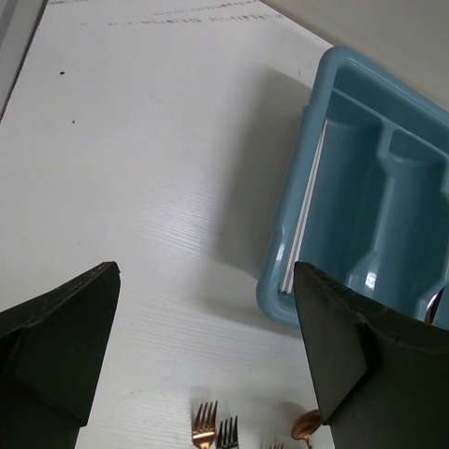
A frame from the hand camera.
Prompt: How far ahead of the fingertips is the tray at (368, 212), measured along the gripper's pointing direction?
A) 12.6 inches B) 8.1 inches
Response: B

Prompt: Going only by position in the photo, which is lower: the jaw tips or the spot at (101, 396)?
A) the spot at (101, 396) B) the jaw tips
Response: A

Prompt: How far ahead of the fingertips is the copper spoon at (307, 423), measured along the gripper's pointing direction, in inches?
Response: 0.6 inches.

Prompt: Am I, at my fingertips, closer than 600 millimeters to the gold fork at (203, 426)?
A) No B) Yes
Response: B

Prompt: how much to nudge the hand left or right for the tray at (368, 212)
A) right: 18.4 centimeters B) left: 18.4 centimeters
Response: A

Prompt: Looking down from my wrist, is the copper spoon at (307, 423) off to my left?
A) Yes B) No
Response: B

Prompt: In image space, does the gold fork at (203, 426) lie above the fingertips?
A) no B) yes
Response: A

